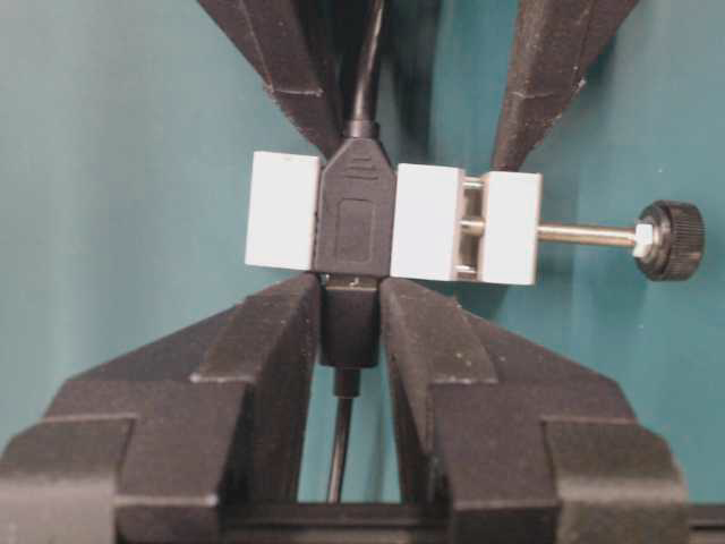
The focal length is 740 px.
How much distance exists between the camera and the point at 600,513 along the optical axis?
67 mm

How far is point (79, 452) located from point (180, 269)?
109 mm

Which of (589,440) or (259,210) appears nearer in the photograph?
(589,440)

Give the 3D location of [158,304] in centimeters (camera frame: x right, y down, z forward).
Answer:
(-4.8, 0.5, 17.7)

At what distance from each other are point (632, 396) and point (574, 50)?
0.083 meters

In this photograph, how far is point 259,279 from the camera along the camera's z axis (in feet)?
0.576

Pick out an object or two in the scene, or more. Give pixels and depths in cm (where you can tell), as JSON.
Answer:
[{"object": "USB cable", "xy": [350, 336]}, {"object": "connector", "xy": [425, 222], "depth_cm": 15.2}]

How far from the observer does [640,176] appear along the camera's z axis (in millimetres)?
172

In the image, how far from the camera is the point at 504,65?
174mm

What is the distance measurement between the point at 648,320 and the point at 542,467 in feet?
0.365

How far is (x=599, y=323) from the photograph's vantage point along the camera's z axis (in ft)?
0.560

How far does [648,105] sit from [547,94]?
50 mm

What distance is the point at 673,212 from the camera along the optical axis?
0.148 metres

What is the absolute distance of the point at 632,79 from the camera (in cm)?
17.3

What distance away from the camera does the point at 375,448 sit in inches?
6.80

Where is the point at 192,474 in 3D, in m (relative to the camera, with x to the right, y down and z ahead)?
(-0.016, 0.018, 0.069)

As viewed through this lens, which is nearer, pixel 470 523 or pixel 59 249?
pixel 470 523
